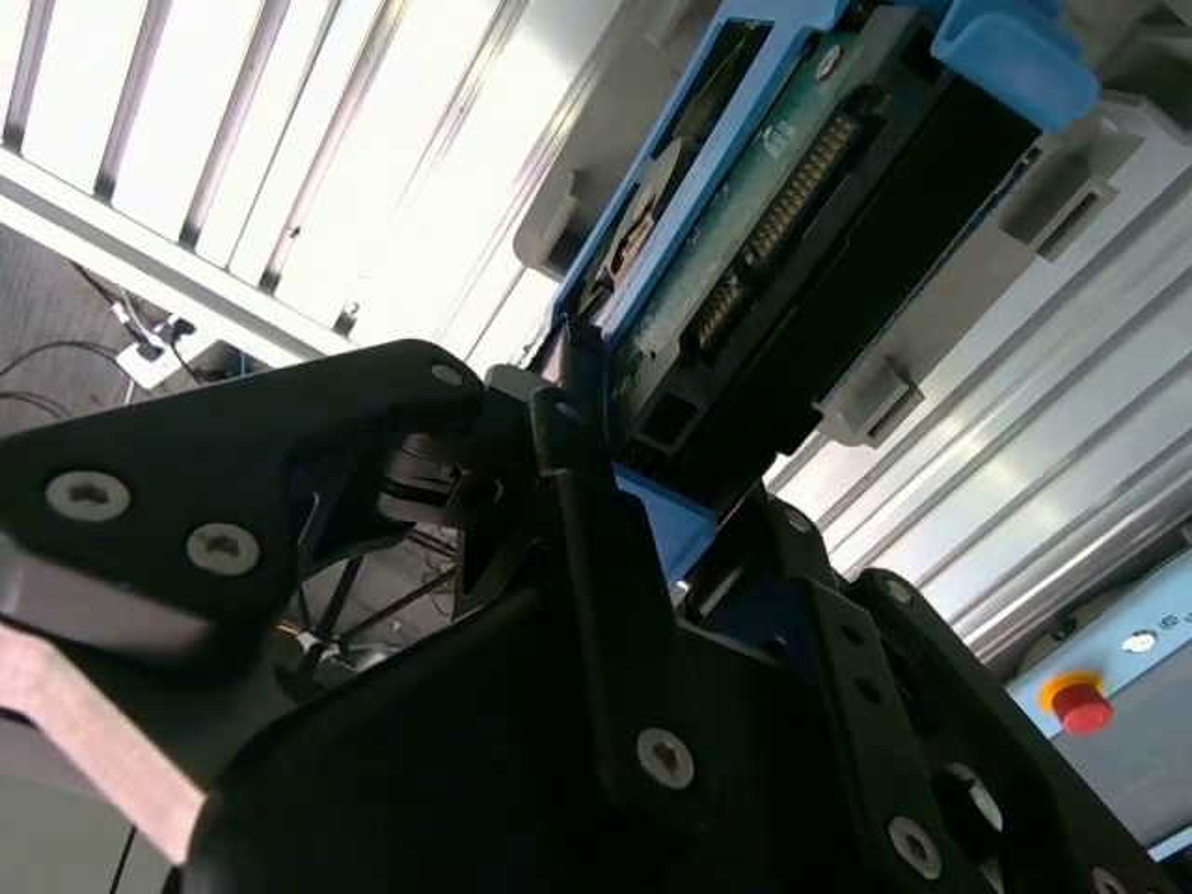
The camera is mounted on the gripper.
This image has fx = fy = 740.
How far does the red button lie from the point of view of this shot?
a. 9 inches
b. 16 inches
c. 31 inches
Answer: b.
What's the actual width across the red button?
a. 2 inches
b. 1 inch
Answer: b.
